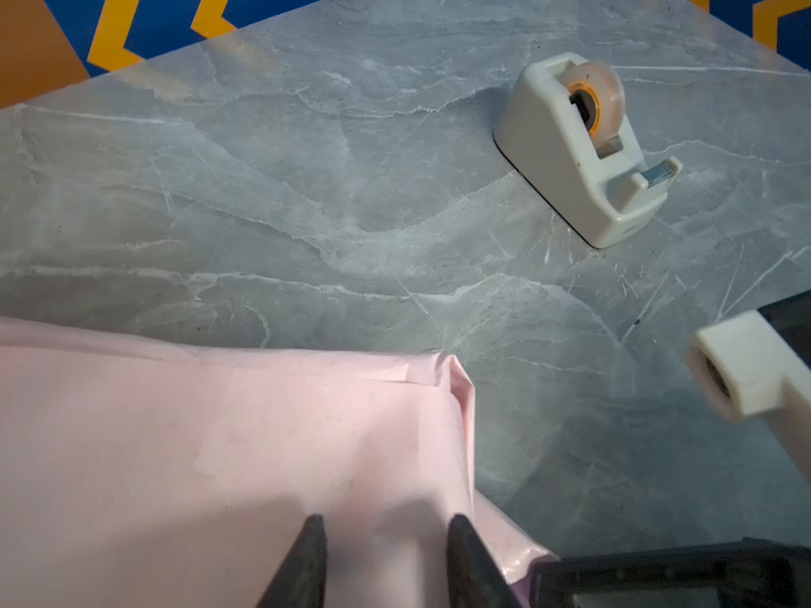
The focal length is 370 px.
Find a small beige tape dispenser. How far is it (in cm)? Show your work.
Pixel: (564, 136)
Opposite edges: (521, 73), (653, 214)
Apparent size = √((653 − 521)² + (214 − 73)²) = 193 px
Physical size ≈ 11.8 cm
Depth = focal length × physical size ÷ apparent size = 370 × 11.8 ÷ 193 = 22.6 cm
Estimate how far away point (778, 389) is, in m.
0.123
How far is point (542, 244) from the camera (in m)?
0.242
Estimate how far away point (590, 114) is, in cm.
22.6
